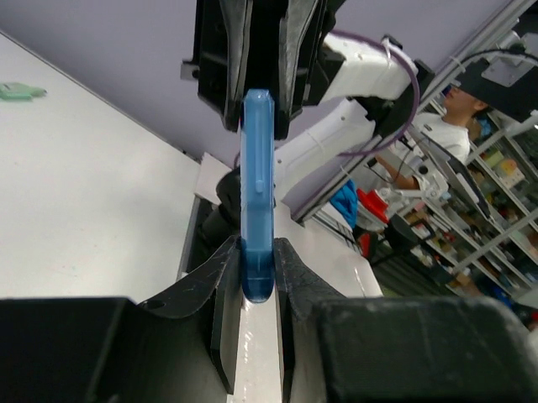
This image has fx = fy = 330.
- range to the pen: 12.1cm
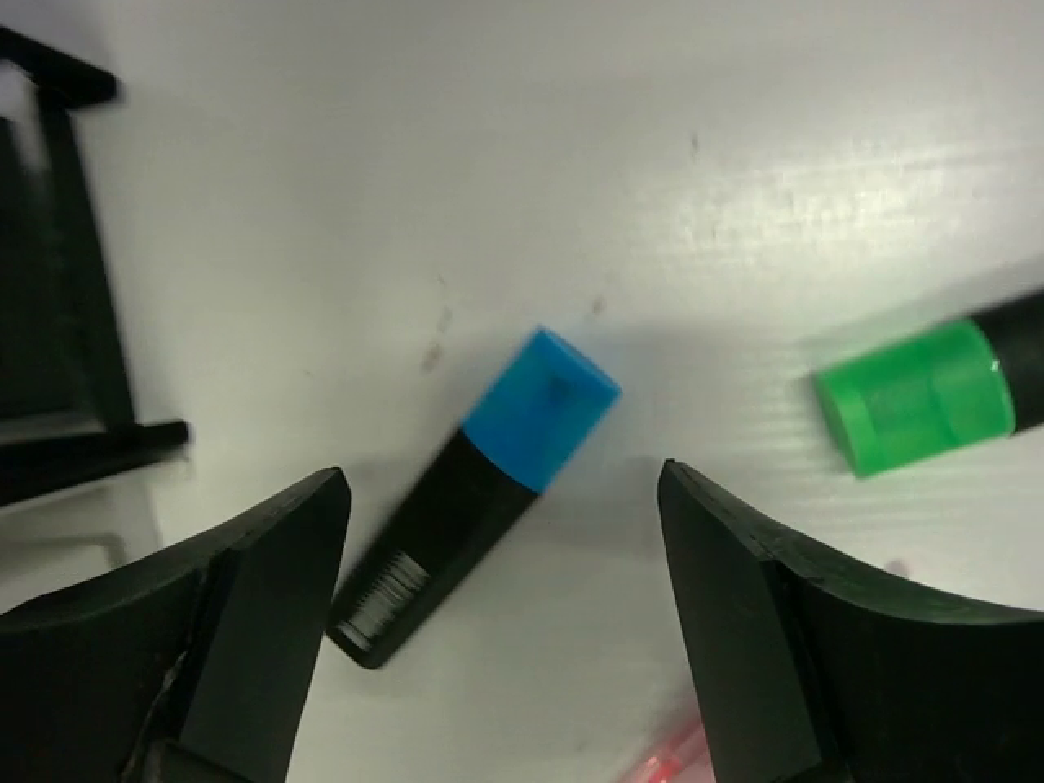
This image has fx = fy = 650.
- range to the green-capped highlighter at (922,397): 13.6cm
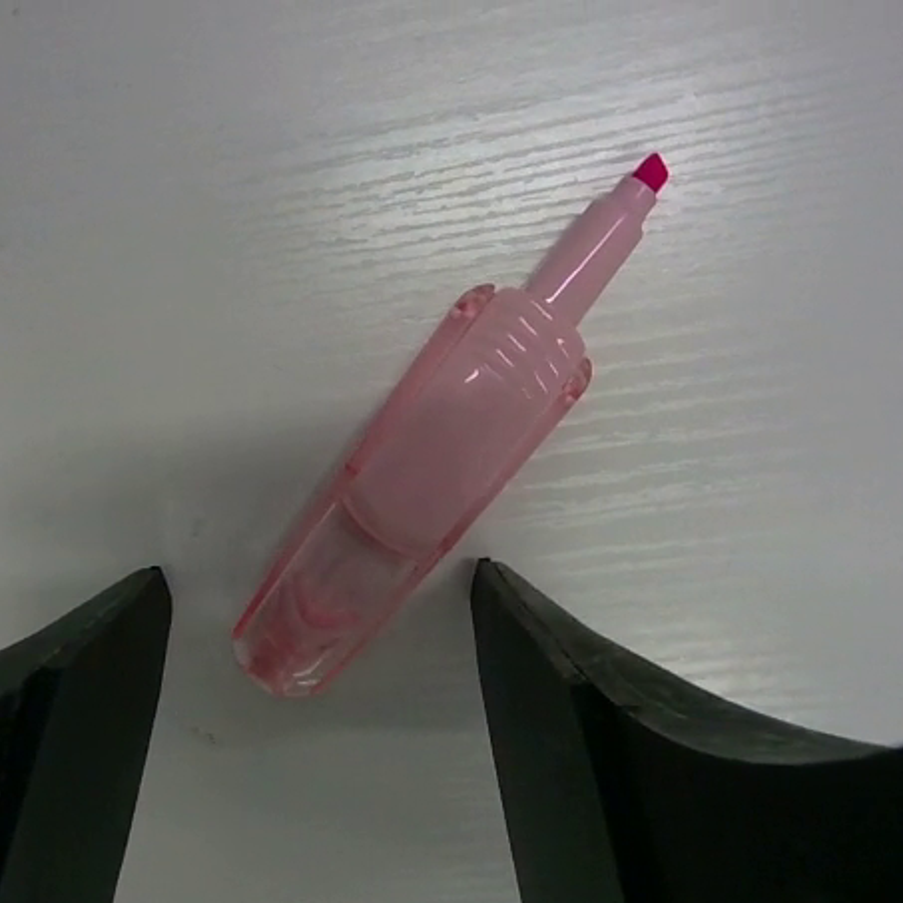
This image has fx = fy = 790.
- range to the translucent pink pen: 13.8cm
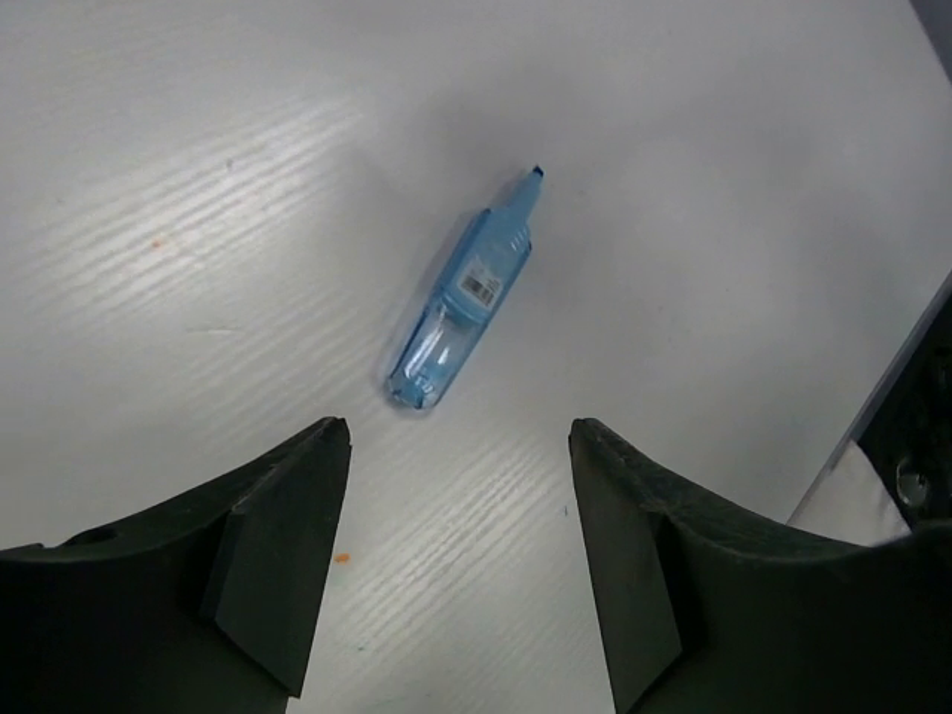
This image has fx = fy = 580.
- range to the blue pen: 21.2cm
